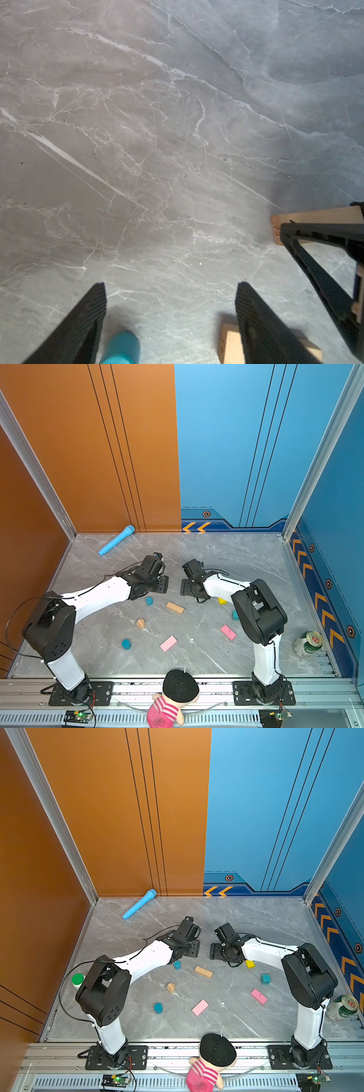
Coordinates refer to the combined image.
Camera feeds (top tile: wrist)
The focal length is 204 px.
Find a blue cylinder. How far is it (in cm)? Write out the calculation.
Location: (120, 346)
Edge pixels: (105, 347), (140, 347)
Apparent size = 140 - 105 = 35 px
Actual size ~ 2.6 cm
Depth = focal length * actual size / apparent size = 204 * 2.6 / 35 = 15.2 cm
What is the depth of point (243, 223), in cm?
18.7
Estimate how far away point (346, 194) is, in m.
0.197
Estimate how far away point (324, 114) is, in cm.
21.2
